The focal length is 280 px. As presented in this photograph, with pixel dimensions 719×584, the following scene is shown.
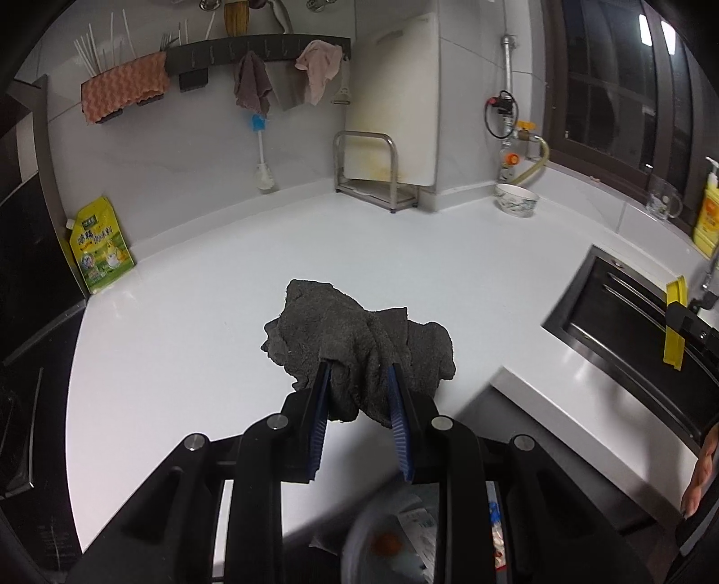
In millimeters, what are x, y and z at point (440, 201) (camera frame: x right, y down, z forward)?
(180, -223, 569)

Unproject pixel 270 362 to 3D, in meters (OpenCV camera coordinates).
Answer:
(-0.090, 0.061, 0.263)

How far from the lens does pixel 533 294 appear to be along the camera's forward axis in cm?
34.0

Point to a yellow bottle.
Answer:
[708,211]

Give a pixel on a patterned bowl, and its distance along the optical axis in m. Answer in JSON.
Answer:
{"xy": [517, 200], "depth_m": 0.534}

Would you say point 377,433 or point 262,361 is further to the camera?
point 262,361

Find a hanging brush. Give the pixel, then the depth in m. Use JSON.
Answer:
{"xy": [261, 152], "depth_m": 0.521}

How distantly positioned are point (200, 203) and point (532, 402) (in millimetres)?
671

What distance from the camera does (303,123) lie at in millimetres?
537

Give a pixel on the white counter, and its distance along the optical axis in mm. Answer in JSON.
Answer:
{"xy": [270, 251], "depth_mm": 445}

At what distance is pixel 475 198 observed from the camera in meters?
0.651

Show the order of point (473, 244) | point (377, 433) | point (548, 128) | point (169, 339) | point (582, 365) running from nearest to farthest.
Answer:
point (377, 433) < point (582, 365) < point (169, 339) < point (473, 244) < point (548, 128)

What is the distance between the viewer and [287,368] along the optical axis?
0.133 metres

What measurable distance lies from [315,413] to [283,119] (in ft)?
2.078

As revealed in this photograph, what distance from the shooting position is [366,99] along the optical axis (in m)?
0.500

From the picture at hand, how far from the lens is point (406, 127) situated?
0.452m

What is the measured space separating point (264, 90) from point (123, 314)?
462 mm

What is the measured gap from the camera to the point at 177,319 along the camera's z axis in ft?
1.032

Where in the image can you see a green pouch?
(101,245)

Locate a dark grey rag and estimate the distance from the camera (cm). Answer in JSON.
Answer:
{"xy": [355, 346], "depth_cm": 13.2}

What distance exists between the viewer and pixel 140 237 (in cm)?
44.3

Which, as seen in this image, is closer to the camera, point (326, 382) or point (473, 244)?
point (326, 382)

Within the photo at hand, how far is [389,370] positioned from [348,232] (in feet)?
1.345
